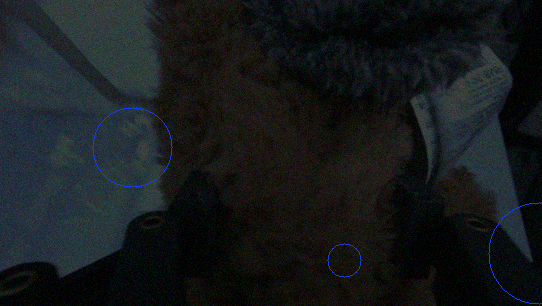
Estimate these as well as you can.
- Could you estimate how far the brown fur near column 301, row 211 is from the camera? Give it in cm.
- approximately 7.6 centimeters
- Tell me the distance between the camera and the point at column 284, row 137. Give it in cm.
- approximately 7.7 centimeters
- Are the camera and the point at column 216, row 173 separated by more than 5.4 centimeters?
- yes
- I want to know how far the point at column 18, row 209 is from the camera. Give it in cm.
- approximately 24.7 centimeters
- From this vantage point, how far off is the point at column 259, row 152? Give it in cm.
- approximately 7.7 centimeters
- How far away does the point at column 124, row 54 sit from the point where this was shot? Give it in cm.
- approximately 30.5 centimeters
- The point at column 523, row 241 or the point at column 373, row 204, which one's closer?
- the point at column 373, row 204
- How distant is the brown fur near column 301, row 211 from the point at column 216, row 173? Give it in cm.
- approximately 2.6 centimeters
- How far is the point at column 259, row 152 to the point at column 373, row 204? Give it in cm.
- approximately 3.4 centimeters
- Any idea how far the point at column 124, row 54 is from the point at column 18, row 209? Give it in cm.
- approximately 18.2 centimeters
